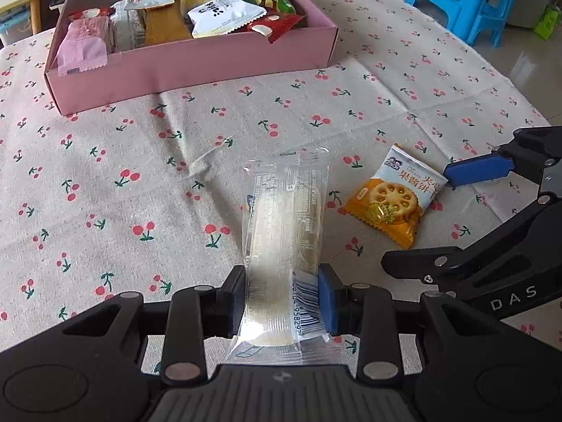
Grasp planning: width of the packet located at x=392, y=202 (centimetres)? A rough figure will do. 4 centimetres
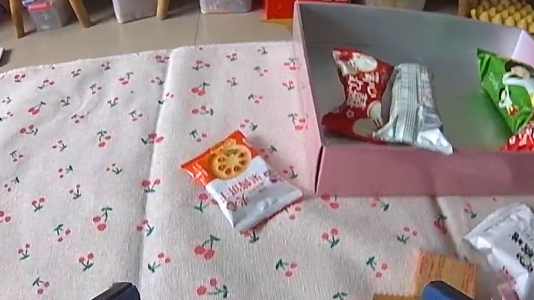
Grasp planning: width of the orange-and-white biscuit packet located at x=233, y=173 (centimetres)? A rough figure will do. 4 centimetres
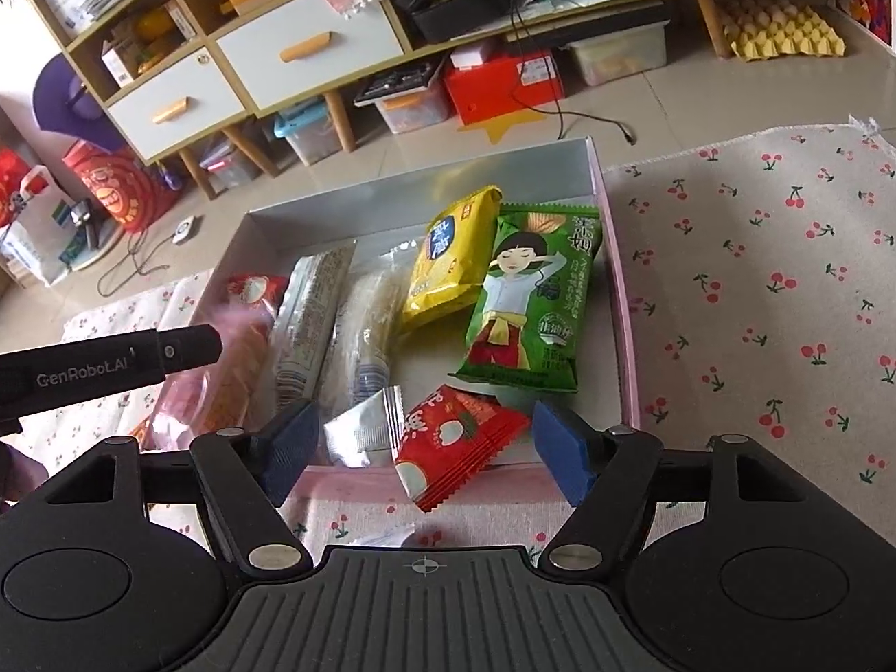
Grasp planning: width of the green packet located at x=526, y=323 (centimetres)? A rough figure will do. 5 centimetres
